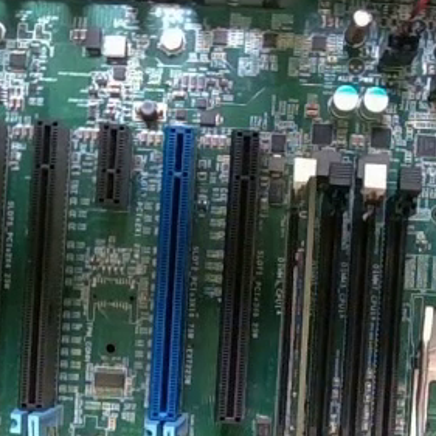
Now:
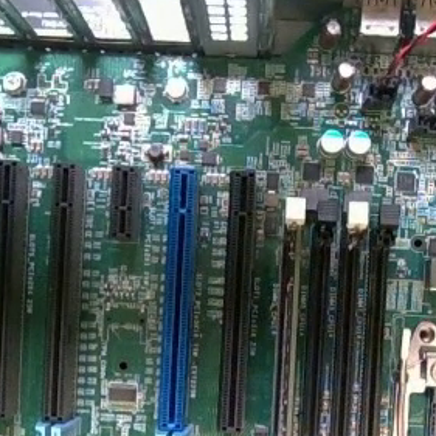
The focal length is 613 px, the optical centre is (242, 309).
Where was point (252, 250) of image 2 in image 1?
[255, 220]
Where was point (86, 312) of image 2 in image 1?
[69, 288]
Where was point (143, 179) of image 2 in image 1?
[134, 140]
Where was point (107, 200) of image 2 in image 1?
[94, 164]
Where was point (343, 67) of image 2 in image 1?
[359, 15]
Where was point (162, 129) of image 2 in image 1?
[155, 85]
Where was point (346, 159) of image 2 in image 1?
[361, 119]
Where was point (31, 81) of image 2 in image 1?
[11, 31]
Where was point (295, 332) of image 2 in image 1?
[305, 311]
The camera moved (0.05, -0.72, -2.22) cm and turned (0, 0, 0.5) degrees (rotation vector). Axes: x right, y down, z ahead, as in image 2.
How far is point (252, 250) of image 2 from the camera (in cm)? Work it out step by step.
Match in image 1: (255, 220)
Lens distortion: small
Corrected for the turn = (255, 220) rotated by (0, 0, -0.5) degrees = (254, 220)
Disparity in y = 220 - 250 = -30 px
Pixels from centre = 220 - 309 = -89 px
Depth = (focal length * move down - pixels from centre * move ahead) / disparity = (613 * (-0.72) - (-89) * (-2.22)) / (-30) = (-441.36 - 197.58) / (-30) = -638.94 / (-30) = 21.3 cm
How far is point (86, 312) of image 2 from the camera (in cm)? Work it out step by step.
Match in image 1: (69, 288)
Lens distortion: small
Corrected for the turn = (69, 288) rotated by (0, 0, -0.5) degrees = (69, 290)
Disparity in y = 290 - 312 = -22 px
Pixels from centre = 290 - 309 = -19 px
Depth = (focal length * move down - pixels from centre * move ahead) / disparity = (613 * (-0.72) - (-19) * (-2.22)) / (-22) = (-441.36 - 42.18) / (-22) = -483.54 / (-22) = 22.0 cm
